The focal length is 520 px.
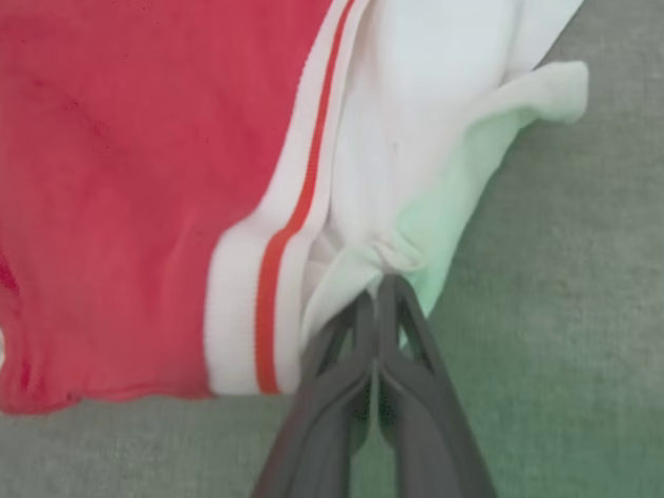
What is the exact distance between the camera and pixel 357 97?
0.132 metres

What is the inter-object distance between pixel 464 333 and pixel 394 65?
0.232ft

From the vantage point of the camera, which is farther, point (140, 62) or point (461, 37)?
point (140, 62)

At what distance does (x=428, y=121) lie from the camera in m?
0.122

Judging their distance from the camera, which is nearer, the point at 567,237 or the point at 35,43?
the point at 567,237

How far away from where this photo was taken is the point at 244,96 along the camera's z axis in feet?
0.490

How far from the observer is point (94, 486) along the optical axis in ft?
0.498

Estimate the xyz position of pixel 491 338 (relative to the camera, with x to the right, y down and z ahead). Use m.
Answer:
(0.040, 0.023, 0.132)

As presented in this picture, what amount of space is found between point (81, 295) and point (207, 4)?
95 mm

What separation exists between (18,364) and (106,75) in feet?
0.288

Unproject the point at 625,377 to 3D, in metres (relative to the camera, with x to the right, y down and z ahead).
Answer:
(0.071, 0.031, 0.124)

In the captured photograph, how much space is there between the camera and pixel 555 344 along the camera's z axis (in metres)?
0.128

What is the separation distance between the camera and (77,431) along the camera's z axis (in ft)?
0.508

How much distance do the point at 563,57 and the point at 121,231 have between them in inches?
5.12

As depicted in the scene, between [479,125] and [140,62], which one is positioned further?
[140,62]

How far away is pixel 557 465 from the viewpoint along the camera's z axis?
0.125m

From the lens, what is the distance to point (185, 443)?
0.147m

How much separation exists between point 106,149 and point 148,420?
0.078 m

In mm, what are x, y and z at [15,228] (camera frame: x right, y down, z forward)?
(-86, -6, 145)

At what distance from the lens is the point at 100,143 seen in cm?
15.3
